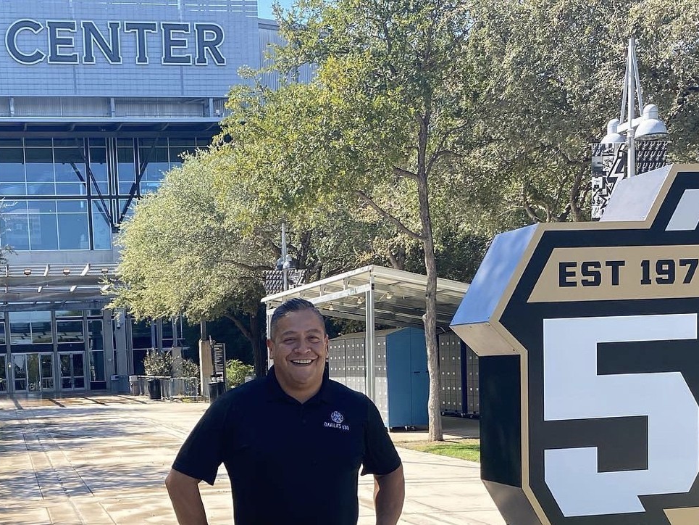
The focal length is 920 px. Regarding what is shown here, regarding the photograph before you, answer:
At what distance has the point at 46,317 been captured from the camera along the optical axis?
5172 centimetres

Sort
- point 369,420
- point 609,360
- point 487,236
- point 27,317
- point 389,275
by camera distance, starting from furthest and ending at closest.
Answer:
point 27,317 → point 487,236 → point 389,275 → point 609,360 → point 369,420

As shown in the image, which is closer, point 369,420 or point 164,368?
point 369,420

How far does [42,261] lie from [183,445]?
171 ft

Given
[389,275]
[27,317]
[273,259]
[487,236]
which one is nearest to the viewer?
[389,275]

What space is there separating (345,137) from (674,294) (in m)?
10.4

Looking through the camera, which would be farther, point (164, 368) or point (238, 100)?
point (164, 368)

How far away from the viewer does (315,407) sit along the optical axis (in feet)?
11.0

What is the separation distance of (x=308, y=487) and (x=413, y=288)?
14.0m

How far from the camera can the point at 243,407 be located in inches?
130

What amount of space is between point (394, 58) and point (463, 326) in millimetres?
11218

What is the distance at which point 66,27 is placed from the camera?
5486 centimetres

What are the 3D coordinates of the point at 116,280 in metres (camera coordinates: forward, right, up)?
(42.41, -10.80, -0.86)

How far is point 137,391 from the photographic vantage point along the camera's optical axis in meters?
44.2

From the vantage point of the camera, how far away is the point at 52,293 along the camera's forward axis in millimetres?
45047

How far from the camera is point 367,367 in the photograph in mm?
16265

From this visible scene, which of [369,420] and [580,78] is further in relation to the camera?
[580,78]

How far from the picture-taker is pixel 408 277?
15.9 m

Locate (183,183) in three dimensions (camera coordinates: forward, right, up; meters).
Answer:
(30.15, -5.46, 2.61)

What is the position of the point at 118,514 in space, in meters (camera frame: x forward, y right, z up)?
(10.22, -2.59, -2.82)

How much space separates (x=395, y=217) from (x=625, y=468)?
16.3 metres

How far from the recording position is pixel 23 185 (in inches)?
2135

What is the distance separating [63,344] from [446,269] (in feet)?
105
